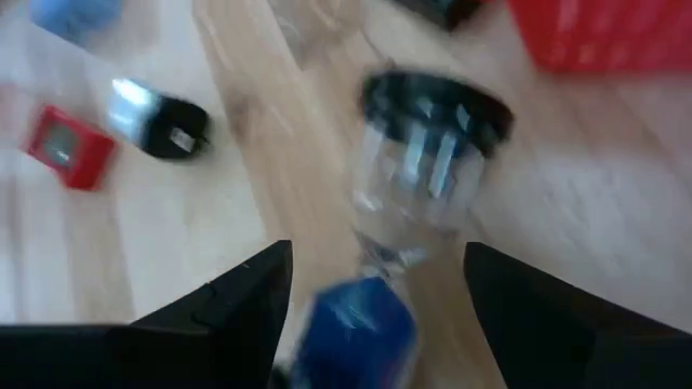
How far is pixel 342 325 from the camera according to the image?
0.275ft

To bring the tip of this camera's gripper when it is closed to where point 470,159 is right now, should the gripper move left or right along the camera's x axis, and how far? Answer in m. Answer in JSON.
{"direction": "right", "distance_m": 0.028}

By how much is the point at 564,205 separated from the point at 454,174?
3.4 centimetres

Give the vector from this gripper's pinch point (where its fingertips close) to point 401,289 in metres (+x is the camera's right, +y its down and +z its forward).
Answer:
(0.009, 0.014, 0.012)

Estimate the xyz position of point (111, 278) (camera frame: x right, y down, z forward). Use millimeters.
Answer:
(-127, 45, 188)

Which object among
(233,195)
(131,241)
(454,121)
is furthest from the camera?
(131,241)

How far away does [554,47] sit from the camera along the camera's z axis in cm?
9.3

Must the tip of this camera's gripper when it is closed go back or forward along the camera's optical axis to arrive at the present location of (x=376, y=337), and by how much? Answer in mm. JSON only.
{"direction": "back", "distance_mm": 25}

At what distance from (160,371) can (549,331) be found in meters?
0.068

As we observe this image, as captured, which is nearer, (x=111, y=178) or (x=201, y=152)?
(x=201, y=152)

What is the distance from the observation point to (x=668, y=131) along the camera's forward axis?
0.320ft

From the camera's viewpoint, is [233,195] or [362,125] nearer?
[362,125]

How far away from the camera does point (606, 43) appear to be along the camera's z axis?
0.090 metres

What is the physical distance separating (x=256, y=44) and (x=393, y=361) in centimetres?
15.4

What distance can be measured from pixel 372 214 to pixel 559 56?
0.242ft

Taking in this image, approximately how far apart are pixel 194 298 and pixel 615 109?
12.4 centimetres

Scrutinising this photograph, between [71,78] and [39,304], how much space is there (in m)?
0.151

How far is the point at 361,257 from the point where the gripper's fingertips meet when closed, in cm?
2.1

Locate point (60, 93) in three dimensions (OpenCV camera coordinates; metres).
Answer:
(-0.203, -0.073, 0.247)

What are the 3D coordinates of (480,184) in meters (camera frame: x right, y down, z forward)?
(0.045, -0.004, 0.116)

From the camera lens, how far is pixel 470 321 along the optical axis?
0.110 m

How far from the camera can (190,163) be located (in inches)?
6.96

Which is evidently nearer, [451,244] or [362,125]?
[451,244]

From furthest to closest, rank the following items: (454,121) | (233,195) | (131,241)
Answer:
(131,241)
(233,195)
(454,121)

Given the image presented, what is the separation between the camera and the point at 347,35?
0.492ft

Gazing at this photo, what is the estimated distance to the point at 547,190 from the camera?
10.8 cm

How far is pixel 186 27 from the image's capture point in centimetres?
19.8
